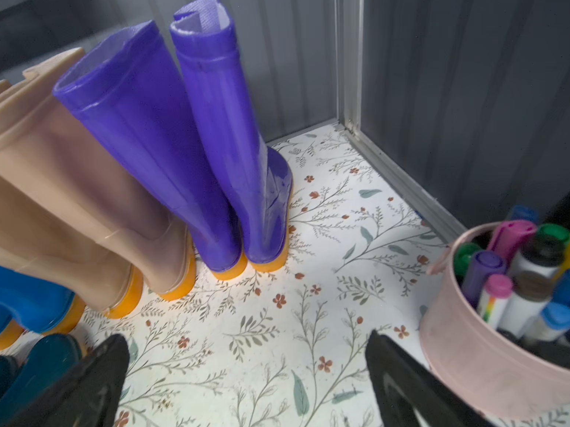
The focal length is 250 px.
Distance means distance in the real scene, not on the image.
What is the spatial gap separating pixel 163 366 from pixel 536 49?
462 mm

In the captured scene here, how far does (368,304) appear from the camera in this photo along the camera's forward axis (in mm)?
299

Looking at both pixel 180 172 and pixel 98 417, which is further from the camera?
pixel 180 172

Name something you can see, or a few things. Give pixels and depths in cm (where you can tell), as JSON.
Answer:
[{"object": "pen cup", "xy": [475, 357], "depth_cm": 19.3}, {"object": "purple boots", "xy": [199, 151]}]

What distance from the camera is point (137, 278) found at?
1.124 ft

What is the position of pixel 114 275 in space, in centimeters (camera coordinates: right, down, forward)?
(-22.8, 7.7, 30.5)

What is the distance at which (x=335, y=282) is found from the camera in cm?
32.1

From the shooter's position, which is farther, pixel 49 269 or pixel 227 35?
pixel 49 269

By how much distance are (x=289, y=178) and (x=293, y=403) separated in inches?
11.24

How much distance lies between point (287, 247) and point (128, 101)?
0.26 metres

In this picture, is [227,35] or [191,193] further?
[191,193]

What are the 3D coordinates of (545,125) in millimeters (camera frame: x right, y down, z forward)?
(226, -73, 251)

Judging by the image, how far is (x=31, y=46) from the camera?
339 mm

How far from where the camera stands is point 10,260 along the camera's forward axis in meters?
0.20

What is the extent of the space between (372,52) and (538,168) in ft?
0.98

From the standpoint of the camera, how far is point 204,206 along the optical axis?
0.24 m

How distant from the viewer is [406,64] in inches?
15.06

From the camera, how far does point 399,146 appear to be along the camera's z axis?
470 millimetres
